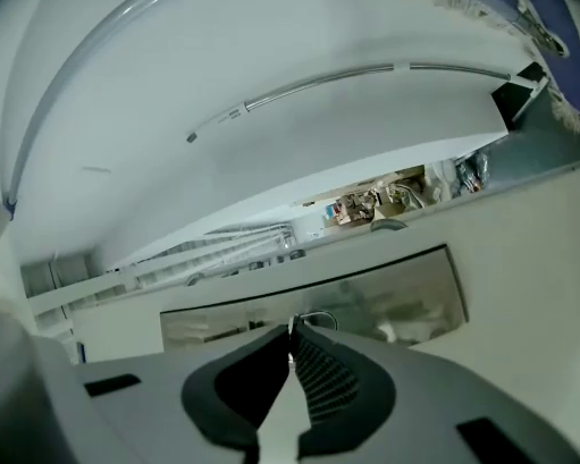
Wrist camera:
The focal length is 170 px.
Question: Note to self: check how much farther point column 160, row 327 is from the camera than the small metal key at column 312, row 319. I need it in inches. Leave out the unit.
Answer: 2.4

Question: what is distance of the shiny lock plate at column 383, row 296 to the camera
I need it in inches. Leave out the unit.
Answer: 4.5

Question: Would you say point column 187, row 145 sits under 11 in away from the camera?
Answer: No.

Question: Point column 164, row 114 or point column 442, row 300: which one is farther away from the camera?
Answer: point column 164, row 114

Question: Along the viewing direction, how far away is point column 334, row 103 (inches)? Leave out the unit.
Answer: 14.0

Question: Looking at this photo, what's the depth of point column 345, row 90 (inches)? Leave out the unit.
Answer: 12.7

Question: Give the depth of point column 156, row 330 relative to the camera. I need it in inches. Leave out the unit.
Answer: 7.3

